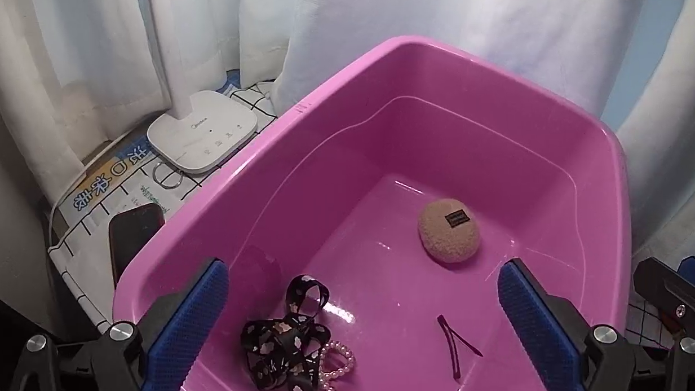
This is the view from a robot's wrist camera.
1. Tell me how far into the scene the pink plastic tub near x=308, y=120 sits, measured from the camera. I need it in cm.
The z-distance from the camera to the pink plastic tub near x=308, y=120 is 23.5 centimeters.
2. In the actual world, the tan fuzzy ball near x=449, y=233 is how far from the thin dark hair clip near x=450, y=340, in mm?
The Euclidean distance from the tan fuzzy ball near x=449, y=233 to the thin dark hair clip near x=450, y=340 measures 111 millimeters.
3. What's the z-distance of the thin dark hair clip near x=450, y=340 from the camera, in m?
Along the camera's viewing axis, the thin dark hair clip near x=450, y=340 is 0.305 meters out.
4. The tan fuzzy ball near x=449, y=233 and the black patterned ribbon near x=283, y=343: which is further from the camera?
Of the tan fuzzy ball near x=449, y=233 and the black patterned ribbon near x=283, y=343, the one with the larger depth is the tan fuzzy ball.
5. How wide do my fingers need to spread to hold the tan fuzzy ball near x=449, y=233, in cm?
Width-wise, the tan fuzzy ball near x=449, y=233 comes in at 6.2 centimeters.
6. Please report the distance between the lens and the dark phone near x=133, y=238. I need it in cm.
From the viewpoint of this photo, the dark phone near x=133, y=238 is 33.3 centimeters away.
